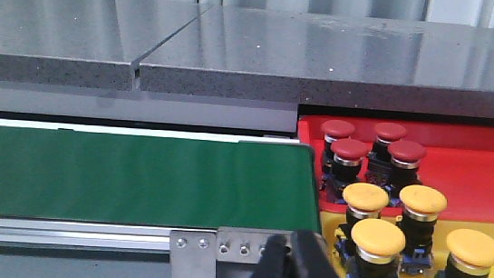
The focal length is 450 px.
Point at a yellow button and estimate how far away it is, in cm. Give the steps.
Location: (375, 235)
Edges: (352, 237), (404, 237)
Span in the image = 404 − 352 = 52 px
Actual span ≈ 3.7 cm
Distance = focal length × actual span / span in the image = 450 × 3.7 / 52 = 32.0 cm
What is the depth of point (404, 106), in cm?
61.6
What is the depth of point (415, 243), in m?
0.379
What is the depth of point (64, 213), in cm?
32.6
